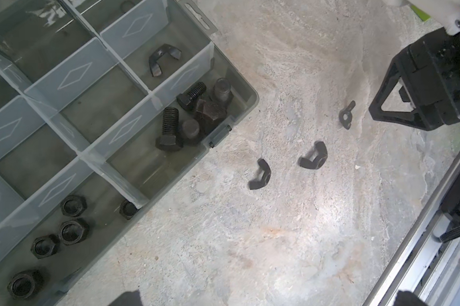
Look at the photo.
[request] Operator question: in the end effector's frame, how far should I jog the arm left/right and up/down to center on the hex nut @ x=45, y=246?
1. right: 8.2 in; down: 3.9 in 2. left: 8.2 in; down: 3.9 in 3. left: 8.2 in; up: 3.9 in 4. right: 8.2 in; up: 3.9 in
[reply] 2
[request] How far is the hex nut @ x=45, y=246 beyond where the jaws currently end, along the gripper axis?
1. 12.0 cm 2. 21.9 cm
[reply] 1
